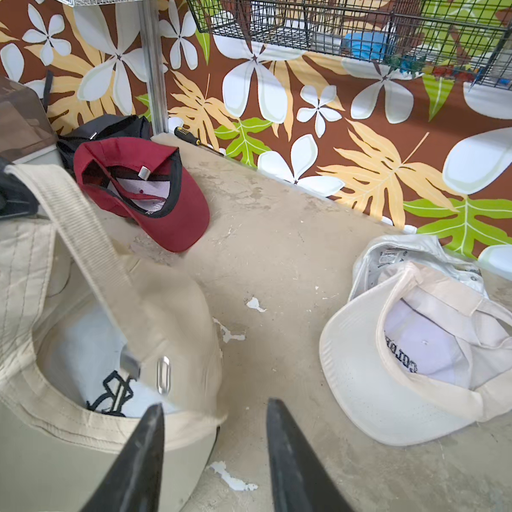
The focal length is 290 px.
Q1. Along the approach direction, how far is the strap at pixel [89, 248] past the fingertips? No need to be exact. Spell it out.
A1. five centimetres

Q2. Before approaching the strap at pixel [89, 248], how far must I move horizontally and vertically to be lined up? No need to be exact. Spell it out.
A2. five centimetres left, then four centimetres up

